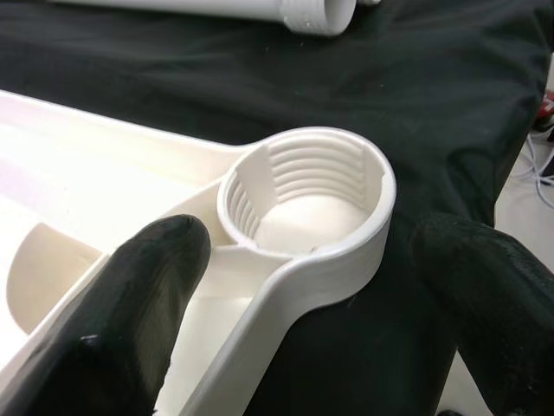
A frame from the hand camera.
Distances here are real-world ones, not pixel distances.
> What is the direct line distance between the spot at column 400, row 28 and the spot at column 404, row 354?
217 mm
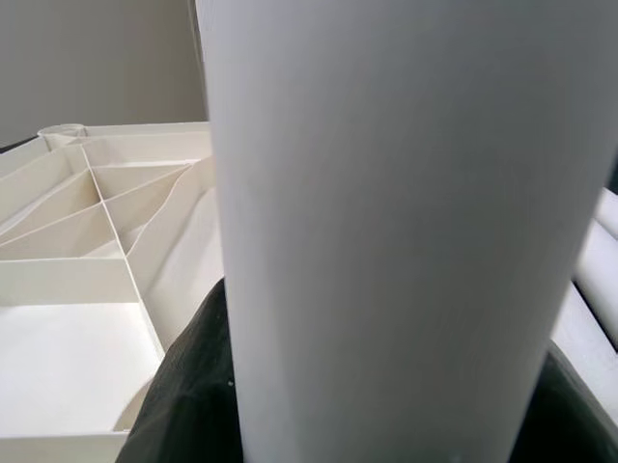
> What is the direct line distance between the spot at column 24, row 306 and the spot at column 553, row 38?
279 mm
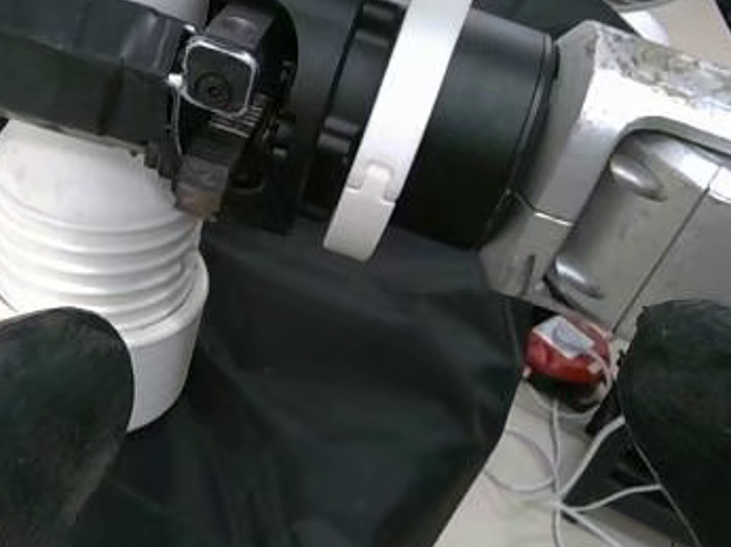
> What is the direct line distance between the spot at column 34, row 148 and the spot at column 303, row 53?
64 mm
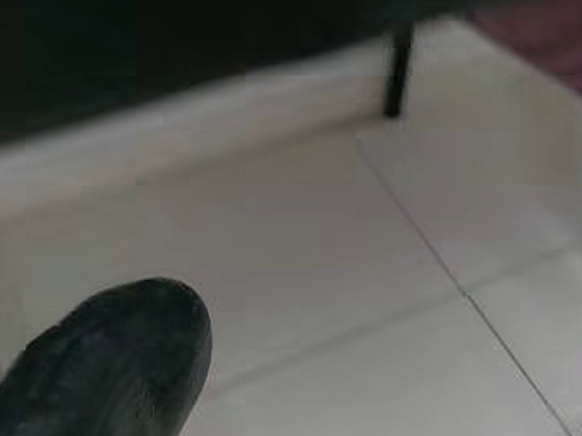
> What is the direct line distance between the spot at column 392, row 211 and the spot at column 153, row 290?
913 mm
